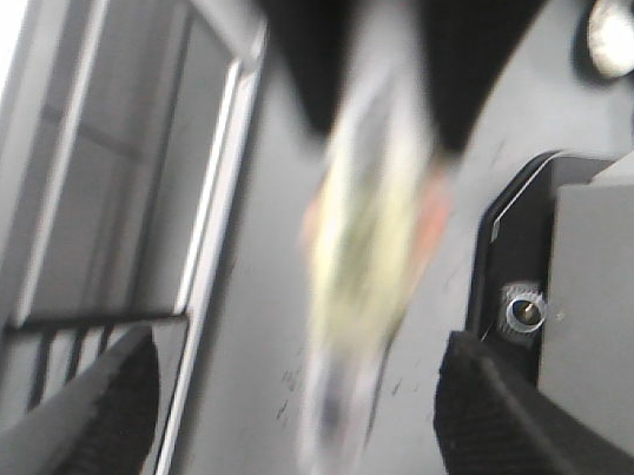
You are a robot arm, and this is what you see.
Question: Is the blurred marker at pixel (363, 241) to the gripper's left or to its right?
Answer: right

